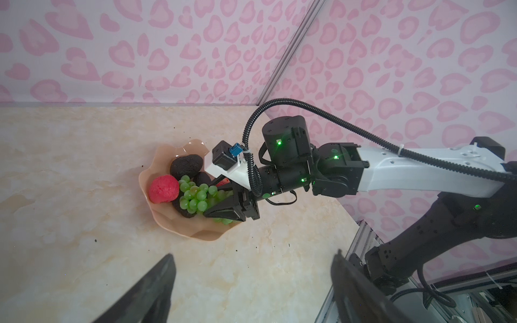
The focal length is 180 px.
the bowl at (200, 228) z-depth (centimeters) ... 39
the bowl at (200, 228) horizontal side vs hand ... left
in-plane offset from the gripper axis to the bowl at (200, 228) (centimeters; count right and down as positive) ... (-11, 21)
